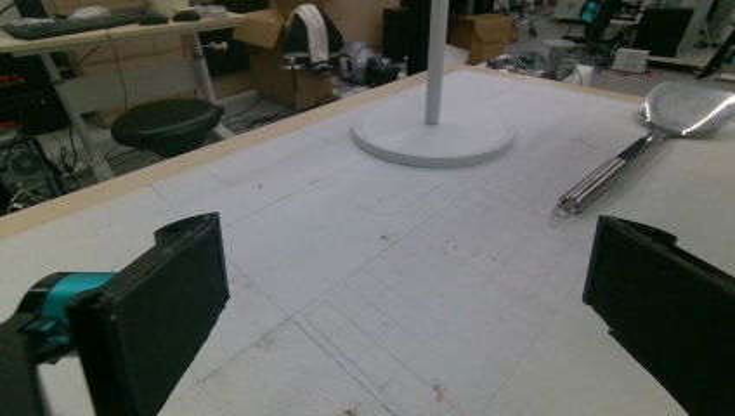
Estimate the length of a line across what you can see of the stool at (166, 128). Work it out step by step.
Real size ≈ 28.1 cm
Edges: (111, 128), (212, 128)
Apparent size = 212 - 111 = 101 px
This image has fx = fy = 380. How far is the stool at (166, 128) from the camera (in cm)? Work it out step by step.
Distance from the camera = focal length · real size / apparent size = 380 · 28.1 / 101 = 105.7 cm
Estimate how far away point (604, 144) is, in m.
0.472
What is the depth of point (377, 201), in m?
0.371
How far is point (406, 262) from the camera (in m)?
0.297
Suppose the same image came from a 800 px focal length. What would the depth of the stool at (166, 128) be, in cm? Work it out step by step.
Distance from the camera = focal length · real size / apparent size = 800 · 28.1 / 101 = 222.6 cm
